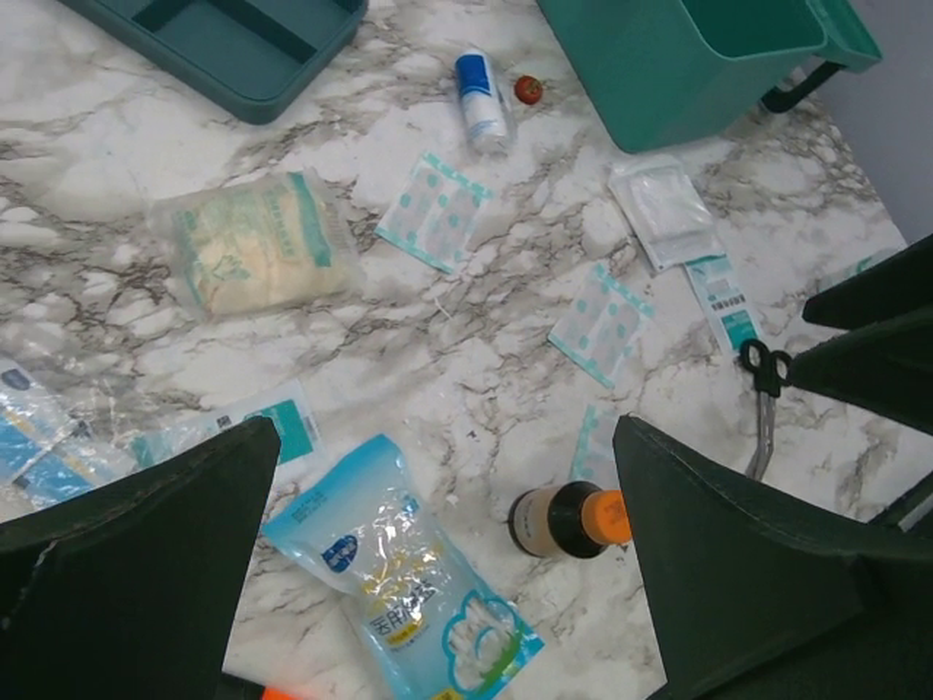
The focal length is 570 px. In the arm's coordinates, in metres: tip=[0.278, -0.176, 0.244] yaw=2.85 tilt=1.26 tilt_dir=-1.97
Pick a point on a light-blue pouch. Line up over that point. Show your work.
Light-blue pouch: at (445, 638)
Spot straight below the gripper: (341, 511)
Offset right in the picture ≈ 0.064 m
Offset up in the picture ≈ -0.068 m
Picture right, in the arm's axes = (cos(yaw), sin(yaw)) = (cos(2.85), sin(2.85)) = (-0.958, 0.287)
Picture up, in the arm's axes = (-sin(yaw), cos(yaw)) = (-0.287, -0.958)
Move = offset right × picture right + offset up × picture up = 0.064 × (-0.958, 0.287) + (-0.068) × (-0.287, -0.958) = (-0.042, 0.084) m
Target = tip + move = (0.278, -0.176) + (-0.042, 0.084) = (0.236, -0.092) m
Length of the move = √((-0.042)² + 0.084²) = 0.094 m
Lined up before the move (within 0.02 m)? 0.094 ≥ 0.02, so no
